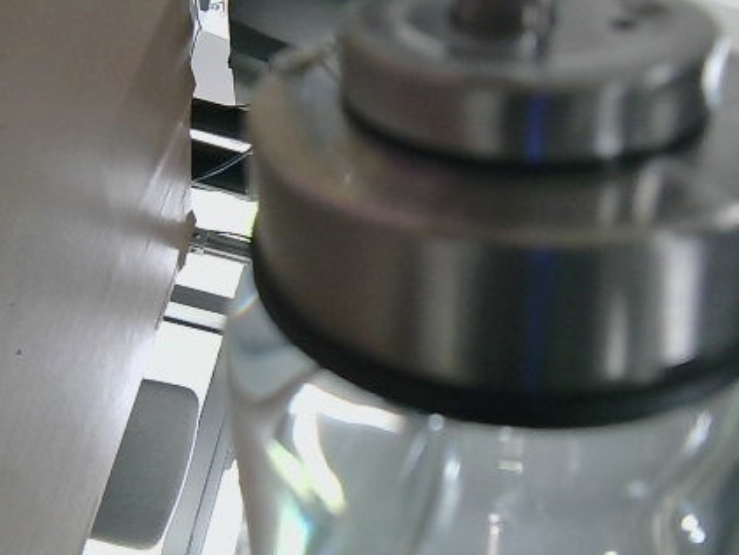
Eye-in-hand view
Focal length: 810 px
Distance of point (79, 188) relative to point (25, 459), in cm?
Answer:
That's roughly 23.2 cm.
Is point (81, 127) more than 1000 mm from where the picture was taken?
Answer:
No
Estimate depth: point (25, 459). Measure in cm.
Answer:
Maybe 67.5 cm.
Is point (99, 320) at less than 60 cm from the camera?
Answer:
No
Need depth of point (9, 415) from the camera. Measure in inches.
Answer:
It's 23.6 in away.
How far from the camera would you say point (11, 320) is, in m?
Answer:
I'd estimate 0.549 m.
